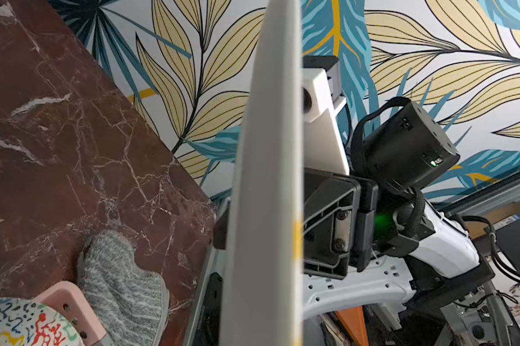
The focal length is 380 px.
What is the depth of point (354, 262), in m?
0.289
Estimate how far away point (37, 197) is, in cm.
47.6
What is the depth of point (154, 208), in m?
0.655
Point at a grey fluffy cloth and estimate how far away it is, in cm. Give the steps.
Position in the image: (127, 295)
Opposite edges: (92, 238), (158, 342)
Size in the image = sqrt((158 - 92)^2 + (342 - 238)^2) = 123 px
Actual size: about 14.8 cm
Distance = focal length * actual size / size in the image = 380 * 14.8 / 123 = 45.7 cm
